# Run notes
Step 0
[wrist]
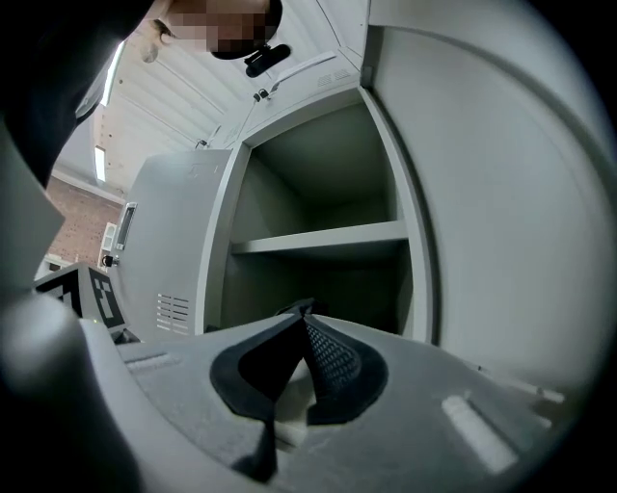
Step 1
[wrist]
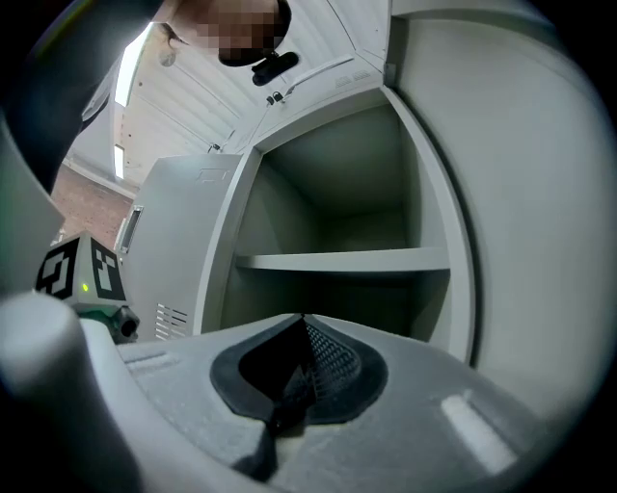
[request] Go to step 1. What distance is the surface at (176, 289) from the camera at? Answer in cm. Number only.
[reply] 17.7
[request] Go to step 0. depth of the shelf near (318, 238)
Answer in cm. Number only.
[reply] 18.0
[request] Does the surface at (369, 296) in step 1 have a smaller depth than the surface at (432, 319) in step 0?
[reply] no
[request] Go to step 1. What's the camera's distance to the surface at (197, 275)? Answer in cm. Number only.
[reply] 18.8
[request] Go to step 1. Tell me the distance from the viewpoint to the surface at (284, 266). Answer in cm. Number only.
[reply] 18.4
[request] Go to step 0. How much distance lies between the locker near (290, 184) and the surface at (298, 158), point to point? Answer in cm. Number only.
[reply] 11.2
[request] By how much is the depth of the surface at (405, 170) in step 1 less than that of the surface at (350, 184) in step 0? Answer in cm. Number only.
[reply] 17.4
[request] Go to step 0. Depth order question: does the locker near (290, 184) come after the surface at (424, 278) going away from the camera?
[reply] yes
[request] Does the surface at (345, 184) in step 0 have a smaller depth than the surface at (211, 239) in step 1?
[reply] no
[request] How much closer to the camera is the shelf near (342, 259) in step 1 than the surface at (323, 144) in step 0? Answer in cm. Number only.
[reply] 13.5
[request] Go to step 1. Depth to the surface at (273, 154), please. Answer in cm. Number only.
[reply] 27.4
